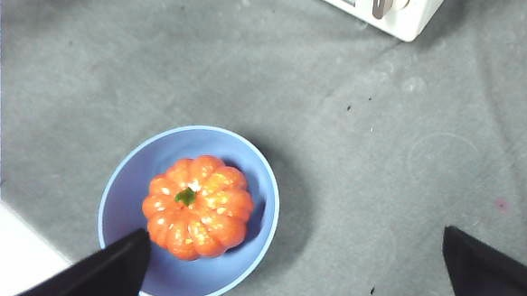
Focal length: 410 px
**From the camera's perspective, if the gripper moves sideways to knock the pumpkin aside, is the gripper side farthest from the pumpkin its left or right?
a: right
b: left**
a

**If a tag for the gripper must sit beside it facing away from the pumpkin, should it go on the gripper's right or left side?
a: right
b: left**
a

